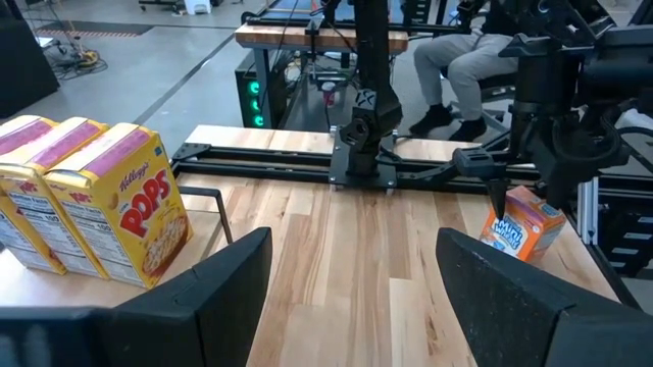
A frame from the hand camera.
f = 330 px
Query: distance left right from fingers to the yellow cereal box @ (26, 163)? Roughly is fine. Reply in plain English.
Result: The lateral shift required before the jaws line up with the yellow cereal box @ (26, 163) is 22 centimeters to the left.
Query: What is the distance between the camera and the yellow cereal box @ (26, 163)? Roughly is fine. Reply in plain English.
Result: The distance from the camera to the yellow cereal box @ (26, 163) is 23 centimeters.
